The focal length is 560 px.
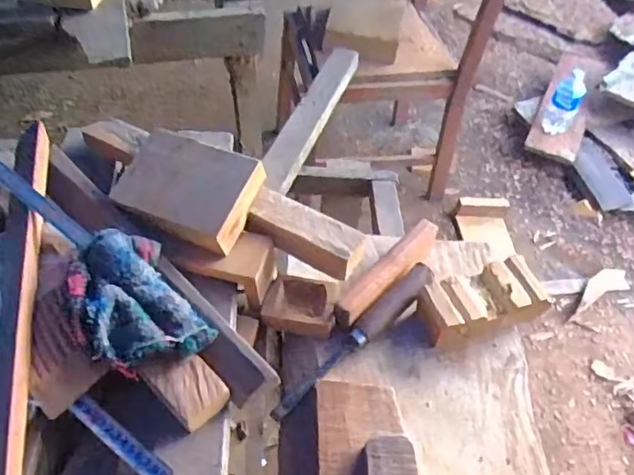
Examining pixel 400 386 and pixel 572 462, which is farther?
pixel 572 462

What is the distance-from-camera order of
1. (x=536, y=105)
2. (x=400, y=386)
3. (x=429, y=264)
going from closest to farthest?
(x=400, y=386) < (x=429, y=264) < (x=536, y=105)

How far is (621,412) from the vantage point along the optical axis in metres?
1.363

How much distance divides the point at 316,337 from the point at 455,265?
22.1 cm

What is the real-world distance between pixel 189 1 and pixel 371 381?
0.846 meters

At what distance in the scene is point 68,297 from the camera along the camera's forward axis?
0.545m

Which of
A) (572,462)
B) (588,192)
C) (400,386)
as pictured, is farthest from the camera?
(588,192)

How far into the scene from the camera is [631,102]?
2.082 m

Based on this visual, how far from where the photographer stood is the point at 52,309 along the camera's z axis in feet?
1.783

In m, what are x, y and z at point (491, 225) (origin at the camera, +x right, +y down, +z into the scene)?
(0.537, -0.037, 1.733)

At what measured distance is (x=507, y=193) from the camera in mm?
1856

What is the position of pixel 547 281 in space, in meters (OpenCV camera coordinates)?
(0.667, 0.129, 1.625)

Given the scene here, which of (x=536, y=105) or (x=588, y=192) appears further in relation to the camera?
(x=536, y=105)

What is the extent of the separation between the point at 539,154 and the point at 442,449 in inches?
64.44

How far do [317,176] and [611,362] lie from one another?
3.419 feet

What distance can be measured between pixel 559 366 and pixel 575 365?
0.138ft

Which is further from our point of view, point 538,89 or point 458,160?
point 538,89

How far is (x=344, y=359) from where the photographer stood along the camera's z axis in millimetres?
643

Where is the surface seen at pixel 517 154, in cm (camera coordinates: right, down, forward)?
(73.6, -30.6, 206.0)

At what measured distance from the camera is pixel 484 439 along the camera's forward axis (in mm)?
605

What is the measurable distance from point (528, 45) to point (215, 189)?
2.415 m

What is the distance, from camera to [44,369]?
523mm

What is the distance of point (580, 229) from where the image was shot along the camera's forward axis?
70.90 inches
